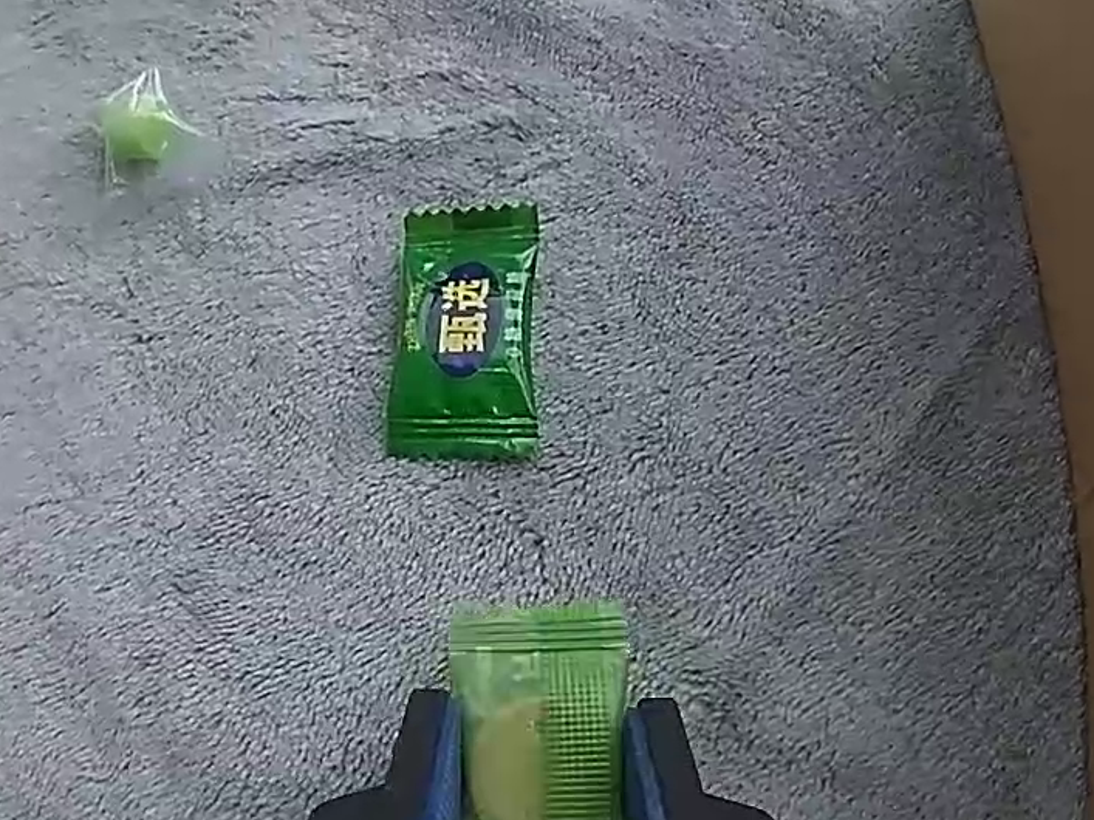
How wide is the dark green packet at 460,403, for grasping purposes? No need to be exact.
about 22 mm
